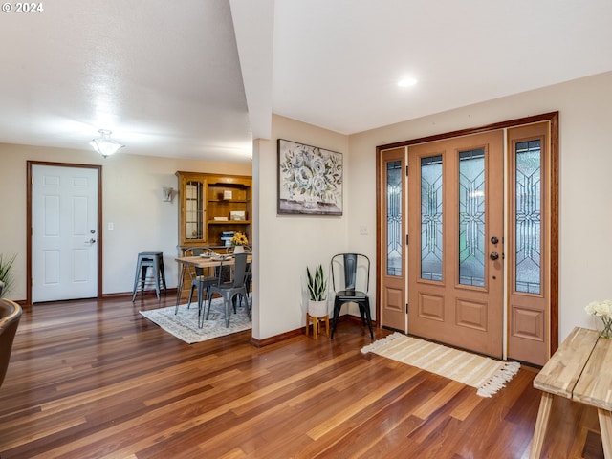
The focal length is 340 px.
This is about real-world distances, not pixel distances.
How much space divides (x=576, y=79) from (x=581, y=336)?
1.91 m

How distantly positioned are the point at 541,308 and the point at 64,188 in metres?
6.30

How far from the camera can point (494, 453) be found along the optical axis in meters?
1.81

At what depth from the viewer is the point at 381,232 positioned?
3.88m

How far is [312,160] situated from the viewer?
12.4 ft

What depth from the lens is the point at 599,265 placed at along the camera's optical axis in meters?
2.53

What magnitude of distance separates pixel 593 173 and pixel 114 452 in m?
3.66

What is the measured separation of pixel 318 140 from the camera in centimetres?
388

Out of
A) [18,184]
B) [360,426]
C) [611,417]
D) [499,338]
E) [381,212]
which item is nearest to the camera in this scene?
[611,417]

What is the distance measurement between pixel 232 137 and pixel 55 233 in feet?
10.5

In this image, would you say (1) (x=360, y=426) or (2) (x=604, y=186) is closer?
(1) (x=360, y=426)

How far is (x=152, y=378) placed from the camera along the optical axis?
2707mm

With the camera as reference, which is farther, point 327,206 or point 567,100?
point 327,206

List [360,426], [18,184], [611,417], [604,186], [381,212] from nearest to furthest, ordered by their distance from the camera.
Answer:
[611,417] → [360,426] → [604,186] → [381,212] → [18,184]

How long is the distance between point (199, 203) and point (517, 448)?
5.49 meters

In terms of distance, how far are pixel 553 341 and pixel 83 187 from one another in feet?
20.6

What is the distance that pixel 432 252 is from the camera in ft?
11.5

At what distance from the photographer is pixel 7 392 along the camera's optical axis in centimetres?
246

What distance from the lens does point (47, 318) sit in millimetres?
4332

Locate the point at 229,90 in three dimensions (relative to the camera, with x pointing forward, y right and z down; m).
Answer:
(2.92, -0.65, -1.20)

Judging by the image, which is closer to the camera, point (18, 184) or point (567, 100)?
point (567, 100)

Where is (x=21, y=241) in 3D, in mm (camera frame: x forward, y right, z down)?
(4934, -4139, 174)

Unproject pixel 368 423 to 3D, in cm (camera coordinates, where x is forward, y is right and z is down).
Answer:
(209, 39, 119)
